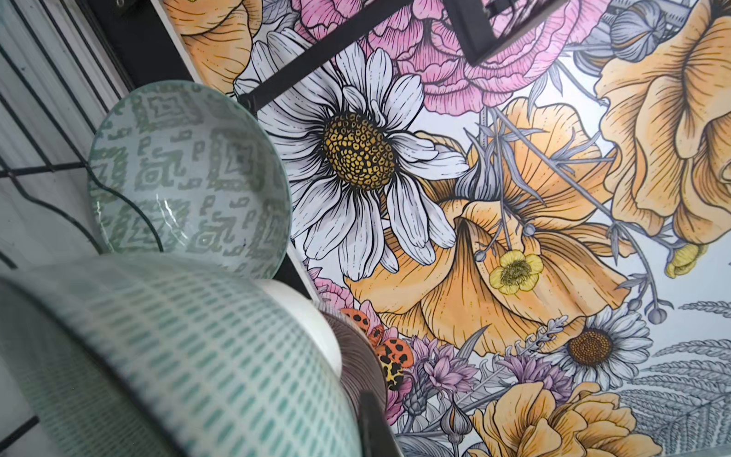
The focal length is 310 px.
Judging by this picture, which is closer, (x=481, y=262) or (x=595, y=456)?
(x=481, y=262)

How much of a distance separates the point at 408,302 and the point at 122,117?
383mm

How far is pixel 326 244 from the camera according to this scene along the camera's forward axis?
1.442ft

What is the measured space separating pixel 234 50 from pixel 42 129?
27.7 centimetres

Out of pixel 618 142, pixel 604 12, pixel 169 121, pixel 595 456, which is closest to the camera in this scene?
pixel 169 121

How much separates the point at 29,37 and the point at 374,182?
1.060ft

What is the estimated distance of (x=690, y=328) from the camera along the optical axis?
0.42 metres

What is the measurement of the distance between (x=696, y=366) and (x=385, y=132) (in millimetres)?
492

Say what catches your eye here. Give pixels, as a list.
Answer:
- pale teal bowl (176, 360)

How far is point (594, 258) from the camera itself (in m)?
0.41

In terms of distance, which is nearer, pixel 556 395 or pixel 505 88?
pixel 505 88

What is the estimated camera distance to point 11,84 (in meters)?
0.15

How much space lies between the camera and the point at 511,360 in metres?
0.46

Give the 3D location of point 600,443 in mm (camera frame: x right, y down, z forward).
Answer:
(343, 295, 478)

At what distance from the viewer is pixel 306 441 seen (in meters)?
0.05

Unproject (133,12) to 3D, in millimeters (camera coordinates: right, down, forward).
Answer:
(-158, -138, 201)

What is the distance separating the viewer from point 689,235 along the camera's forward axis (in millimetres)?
394

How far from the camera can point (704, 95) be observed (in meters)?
0.36
